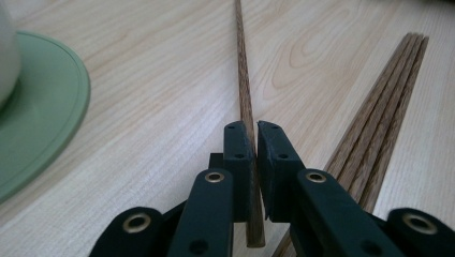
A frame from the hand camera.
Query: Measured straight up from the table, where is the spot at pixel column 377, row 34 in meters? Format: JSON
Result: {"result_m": 0.000}
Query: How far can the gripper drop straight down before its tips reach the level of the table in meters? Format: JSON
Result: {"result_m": 0.024}
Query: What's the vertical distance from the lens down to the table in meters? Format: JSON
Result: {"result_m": 0.120}
